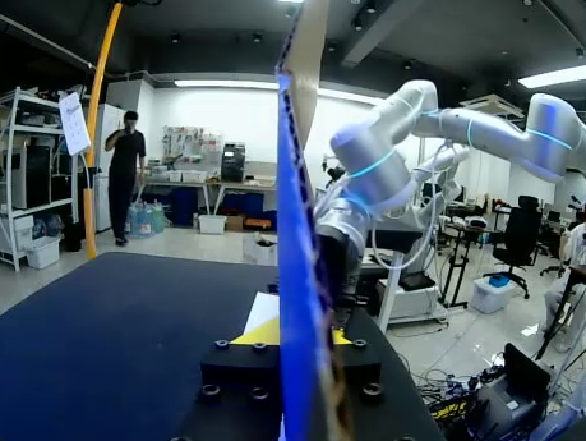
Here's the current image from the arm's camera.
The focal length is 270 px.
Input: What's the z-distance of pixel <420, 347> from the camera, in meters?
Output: 1.486 meters
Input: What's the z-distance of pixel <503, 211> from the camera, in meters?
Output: 4.420 meters
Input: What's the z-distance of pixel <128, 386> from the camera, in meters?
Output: 0.228 meters
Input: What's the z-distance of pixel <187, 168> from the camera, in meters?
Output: 4.511 meters
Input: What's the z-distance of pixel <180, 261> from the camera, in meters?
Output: 0.661 meters
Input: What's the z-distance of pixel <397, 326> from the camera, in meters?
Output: 1.750 meters
